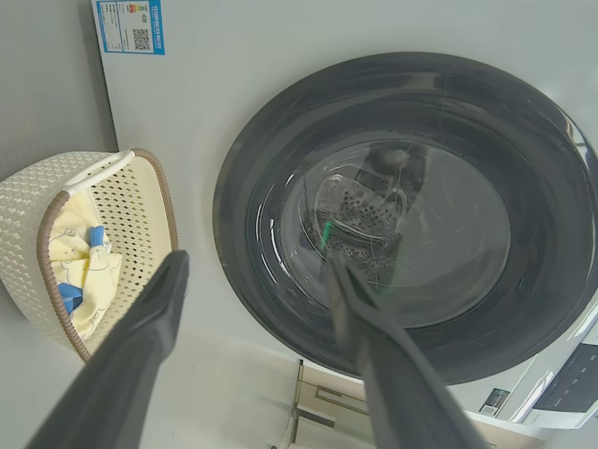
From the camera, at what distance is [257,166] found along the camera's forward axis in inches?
18.41

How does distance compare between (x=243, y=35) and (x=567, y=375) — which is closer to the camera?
(x=243, y=35)

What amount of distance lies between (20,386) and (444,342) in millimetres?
648

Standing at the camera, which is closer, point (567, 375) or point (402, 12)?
point (402, 12)

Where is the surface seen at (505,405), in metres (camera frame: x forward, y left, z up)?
(0.647, -0.344, -0.303)

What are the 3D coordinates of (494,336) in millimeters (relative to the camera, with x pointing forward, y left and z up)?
(511, -257, -147)

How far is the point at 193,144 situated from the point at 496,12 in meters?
0.372

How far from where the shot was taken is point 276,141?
0.446 m

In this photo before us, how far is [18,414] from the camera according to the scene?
0.525 m

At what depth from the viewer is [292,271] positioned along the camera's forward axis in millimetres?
582

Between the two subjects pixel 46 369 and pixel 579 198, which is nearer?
pixel 579 198

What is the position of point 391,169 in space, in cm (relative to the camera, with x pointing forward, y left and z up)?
(49.0, -12.1, 7.3)

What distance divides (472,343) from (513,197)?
0.693 ft

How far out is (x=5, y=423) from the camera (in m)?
0.500

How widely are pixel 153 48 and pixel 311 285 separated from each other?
414 mm

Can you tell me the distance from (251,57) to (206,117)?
101 millimetres

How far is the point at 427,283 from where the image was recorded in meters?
0.545

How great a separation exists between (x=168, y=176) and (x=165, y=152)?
0.036 m

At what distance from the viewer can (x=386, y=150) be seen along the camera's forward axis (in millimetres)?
476

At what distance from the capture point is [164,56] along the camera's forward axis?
426 mm

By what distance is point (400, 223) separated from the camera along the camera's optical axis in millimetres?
534
